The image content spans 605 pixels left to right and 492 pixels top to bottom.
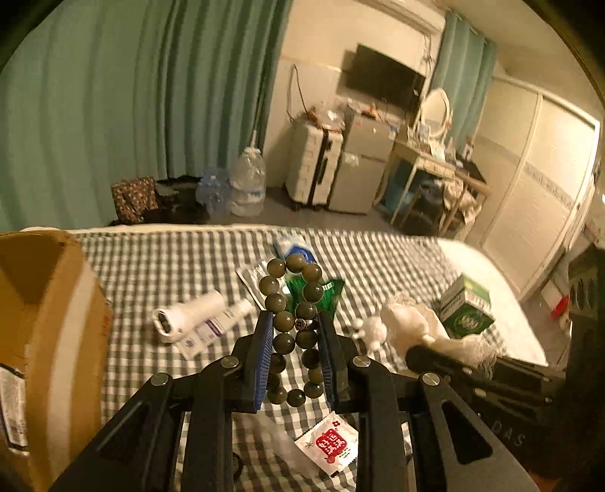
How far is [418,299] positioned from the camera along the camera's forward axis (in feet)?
1.258

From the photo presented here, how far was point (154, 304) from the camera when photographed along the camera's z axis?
28.2 centimetres

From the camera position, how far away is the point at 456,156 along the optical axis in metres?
1.730

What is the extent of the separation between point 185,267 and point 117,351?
172 mm

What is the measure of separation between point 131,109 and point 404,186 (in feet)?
7.035

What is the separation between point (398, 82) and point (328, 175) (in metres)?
1.113

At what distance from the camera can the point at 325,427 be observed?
0.704ft

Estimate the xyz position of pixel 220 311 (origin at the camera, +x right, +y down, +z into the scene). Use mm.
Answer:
(-97, 69, 291)

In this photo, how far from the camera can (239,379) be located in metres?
0.072

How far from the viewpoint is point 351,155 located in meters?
1.493

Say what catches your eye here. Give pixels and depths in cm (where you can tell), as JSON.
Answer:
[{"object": "green curtain", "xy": [114, 106]}, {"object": "red label", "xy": [328, 444], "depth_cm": 19.5}, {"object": "checked tabletop", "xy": [378, 261], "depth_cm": 44.1}]

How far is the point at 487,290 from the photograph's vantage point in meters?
0.325

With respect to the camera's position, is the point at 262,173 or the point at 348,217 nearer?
the point at 262,173

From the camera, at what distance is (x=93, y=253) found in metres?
0.297

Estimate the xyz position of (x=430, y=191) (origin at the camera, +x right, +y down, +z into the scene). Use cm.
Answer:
(101.3, -50.1, 146.4)

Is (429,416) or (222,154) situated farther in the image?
(222,154)

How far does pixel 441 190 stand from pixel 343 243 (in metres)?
1.471

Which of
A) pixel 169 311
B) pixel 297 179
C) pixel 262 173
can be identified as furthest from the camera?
pixel 297 179
